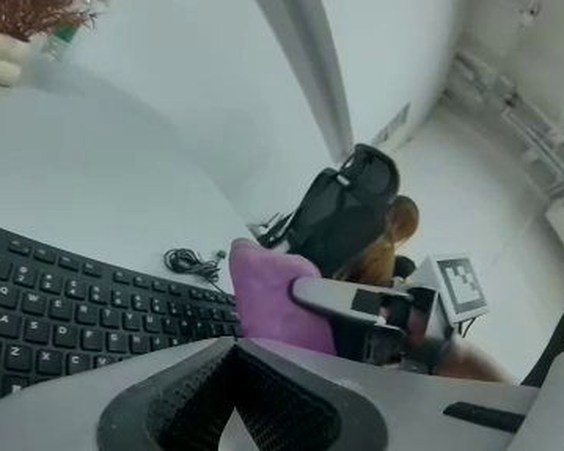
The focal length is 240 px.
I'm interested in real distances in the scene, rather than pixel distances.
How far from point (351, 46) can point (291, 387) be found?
134.4 cm

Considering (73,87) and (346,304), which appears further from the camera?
(73,87)

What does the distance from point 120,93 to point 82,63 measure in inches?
5.99

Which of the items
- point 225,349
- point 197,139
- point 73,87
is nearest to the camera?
point 225,349

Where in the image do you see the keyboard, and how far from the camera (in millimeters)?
[58,311], 109 millimeters

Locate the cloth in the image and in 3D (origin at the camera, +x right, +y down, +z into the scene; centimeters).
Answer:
[269, 294], at (-1.1, 6.4, 21.7)

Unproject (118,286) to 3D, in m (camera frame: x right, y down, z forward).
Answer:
(-0.136, 0.054, 0.167)

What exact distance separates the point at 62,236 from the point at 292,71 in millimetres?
1229

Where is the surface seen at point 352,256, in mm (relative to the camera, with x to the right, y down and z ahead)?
(277, 121, 934)

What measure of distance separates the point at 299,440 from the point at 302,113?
1.521 meters

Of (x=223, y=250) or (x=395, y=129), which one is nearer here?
(x=223, y=250)

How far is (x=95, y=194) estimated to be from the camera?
0.231 meters

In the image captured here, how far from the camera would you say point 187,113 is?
2.803ft

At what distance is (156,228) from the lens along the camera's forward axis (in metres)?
0.293

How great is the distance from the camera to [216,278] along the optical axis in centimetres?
33.0

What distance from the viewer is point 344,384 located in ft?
0.234

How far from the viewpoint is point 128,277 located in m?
0.179

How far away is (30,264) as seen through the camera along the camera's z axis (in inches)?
4.24

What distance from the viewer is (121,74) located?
558 mm
